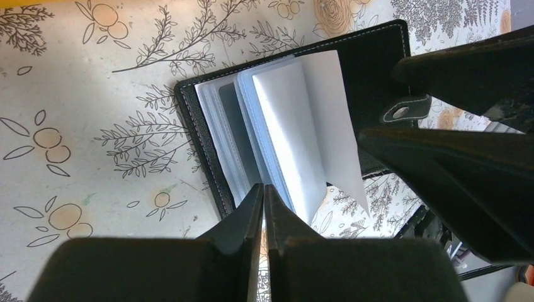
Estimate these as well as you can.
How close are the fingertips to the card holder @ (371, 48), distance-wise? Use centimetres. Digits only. 11.1
